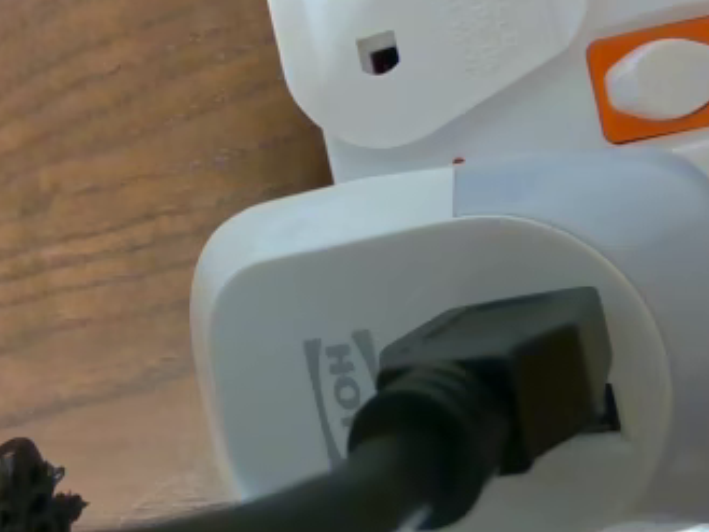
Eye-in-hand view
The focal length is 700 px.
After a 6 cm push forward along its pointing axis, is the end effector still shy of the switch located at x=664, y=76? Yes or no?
no
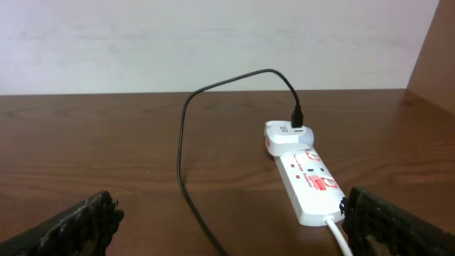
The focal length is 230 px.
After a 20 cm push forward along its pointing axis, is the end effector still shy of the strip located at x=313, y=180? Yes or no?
no
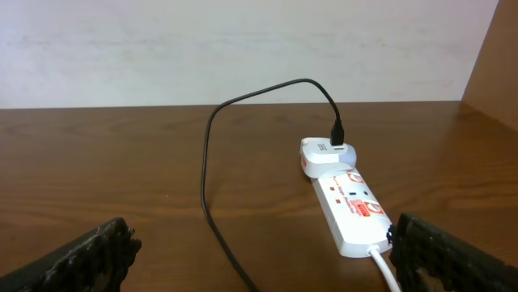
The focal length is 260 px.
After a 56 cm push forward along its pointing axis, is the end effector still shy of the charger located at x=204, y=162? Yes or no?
no
